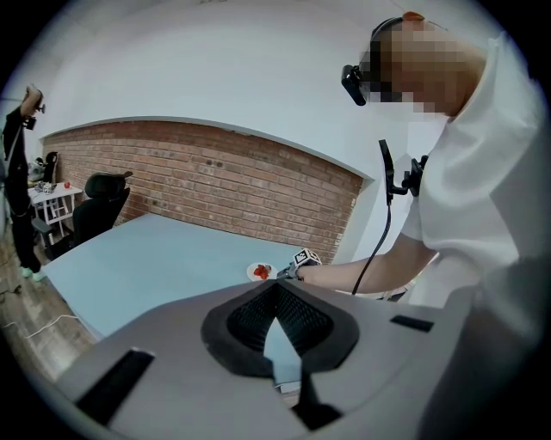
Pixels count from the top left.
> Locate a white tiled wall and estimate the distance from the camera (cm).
No white tiled wall in view, so I can't say.
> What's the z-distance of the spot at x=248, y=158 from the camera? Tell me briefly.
I'd say 77.0 cm.
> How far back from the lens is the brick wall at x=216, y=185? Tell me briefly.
Roughly 78.6 cm from the viewpoint.
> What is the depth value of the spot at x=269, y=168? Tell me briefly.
Roughly 80.5 cm from the viewpoint.
